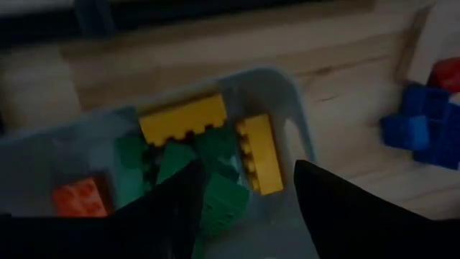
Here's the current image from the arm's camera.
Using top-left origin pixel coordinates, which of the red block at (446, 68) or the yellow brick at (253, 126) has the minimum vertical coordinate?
the red block

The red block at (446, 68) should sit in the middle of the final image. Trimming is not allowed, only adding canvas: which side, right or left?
right

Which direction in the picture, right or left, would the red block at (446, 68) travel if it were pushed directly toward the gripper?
left

